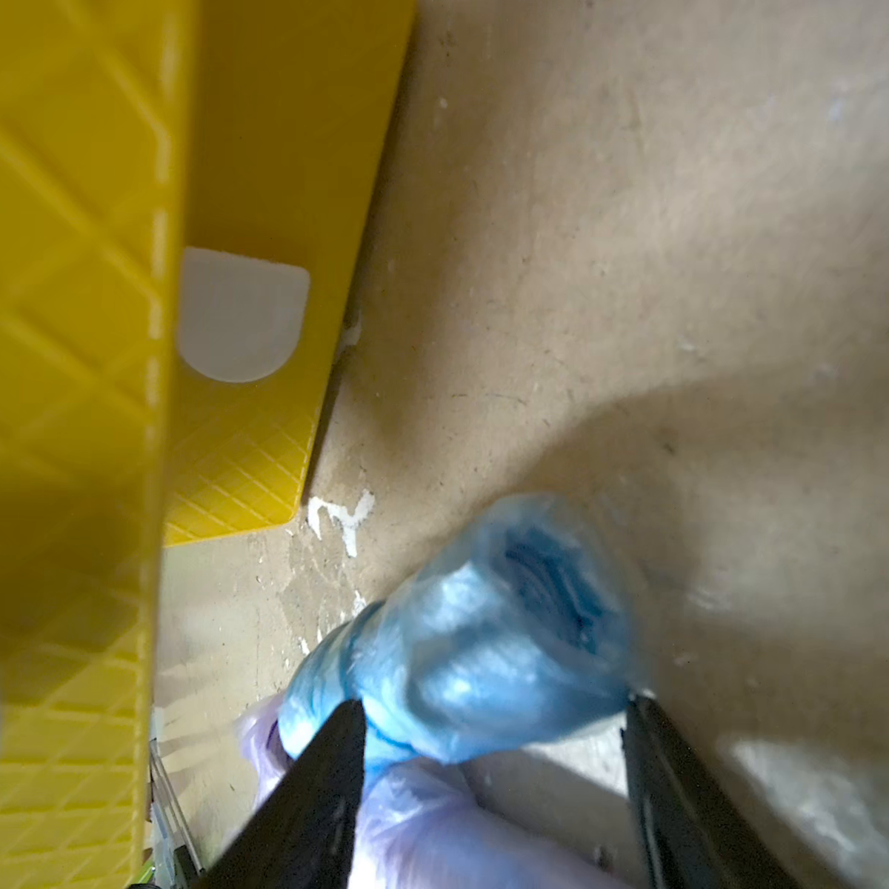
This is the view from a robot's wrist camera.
What planar move lines the claw up with the light blue roll, no forward motion?
=> 0.1 cm to the left; 1.4 cm up.
